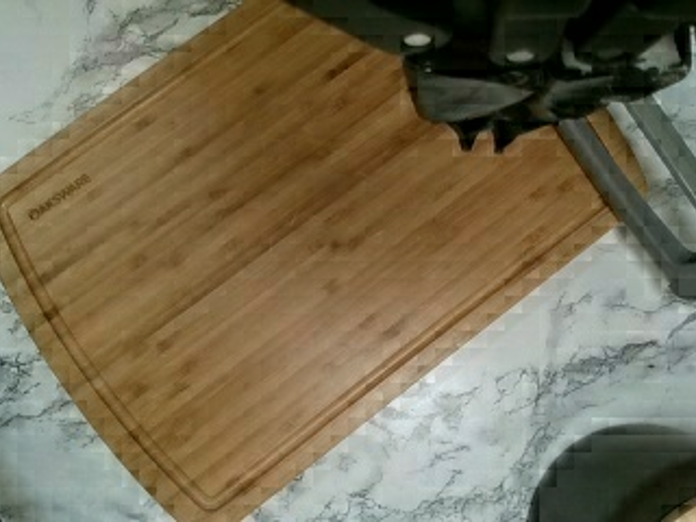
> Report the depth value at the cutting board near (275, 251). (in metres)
0.476 m
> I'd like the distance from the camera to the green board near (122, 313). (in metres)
Not in frame
